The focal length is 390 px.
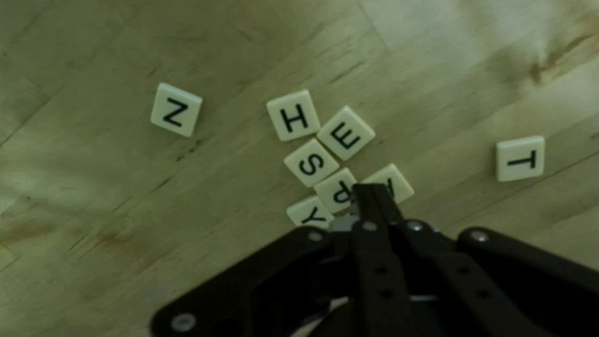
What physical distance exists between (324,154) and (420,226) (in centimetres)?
6.1

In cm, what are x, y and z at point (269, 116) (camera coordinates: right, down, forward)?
(-1.3, -2.3, 17.1)

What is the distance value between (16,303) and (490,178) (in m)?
0.287

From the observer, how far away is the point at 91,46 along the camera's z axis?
6.28 inches

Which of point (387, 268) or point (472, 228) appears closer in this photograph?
point (387, 268)

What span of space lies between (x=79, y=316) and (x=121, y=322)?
27 millimetres

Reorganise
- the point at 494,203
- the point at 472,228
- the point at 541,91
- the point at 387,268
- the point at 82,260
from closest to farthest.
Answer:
1. the point at 387,268
2. the point at 472,228
3. the point at 541,91
4. the point at 494,203
5. the point at 82,260

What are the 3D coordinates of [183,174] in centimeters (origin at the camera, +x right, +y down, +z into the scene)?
(-5.6, 0.3, 18.8)

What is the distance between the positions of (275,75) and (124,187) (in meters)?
0.097

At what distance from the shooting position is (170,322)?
84mm

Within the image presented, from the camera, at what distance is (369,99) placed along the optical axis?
164 mm

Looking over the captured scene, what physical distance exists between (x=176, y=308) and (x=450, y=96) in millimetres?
131

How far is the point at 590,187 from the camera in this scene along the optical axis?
0.588ft

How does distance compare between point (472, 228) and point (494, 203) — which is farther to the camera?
point (494, 203)

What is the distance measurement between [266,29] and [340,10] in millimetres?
30

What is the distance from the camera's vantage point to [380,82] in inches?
6.31

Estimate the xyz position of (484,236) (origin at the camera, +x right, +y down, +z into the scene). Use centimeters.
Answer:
(5.6, 2.1, 11.8)

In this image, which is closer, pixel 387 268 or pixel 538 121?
pixel 387 268

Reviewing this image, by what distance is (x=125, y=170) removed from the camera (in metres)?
0.189

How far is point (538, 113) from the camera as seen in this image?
0.163 m

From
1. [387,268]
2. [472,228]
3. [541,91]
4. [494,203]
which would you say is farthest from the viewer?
[494,203]

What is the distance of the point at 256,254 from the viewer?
111 millimetres

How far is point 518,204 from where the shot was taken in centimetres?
18.6
